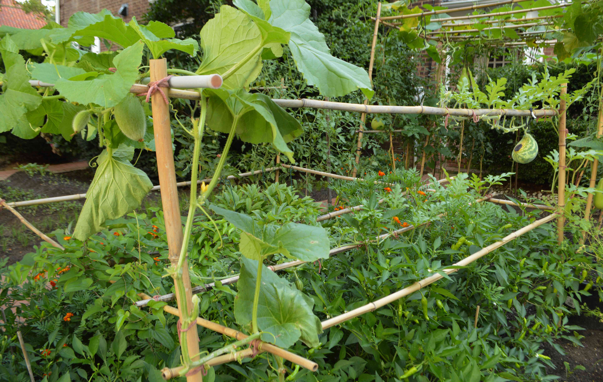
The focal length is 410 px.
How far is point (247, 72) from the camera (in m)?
1.32
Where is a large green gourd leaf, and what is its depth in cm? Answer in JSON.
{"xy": [278, 238], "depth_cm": 125.5}
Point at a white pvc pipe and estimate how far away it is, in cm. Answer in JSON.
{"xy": [192, 81], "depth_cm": 112.8}
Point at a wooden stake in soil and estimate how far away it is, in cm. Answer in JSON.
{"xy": [171, 196], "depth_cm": 128.1}
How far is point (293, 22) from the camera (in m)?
1.33
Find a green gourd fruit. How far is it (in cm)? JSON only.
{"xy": [131, 118], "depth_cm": 133.3}
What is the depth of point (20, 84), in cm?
126.2
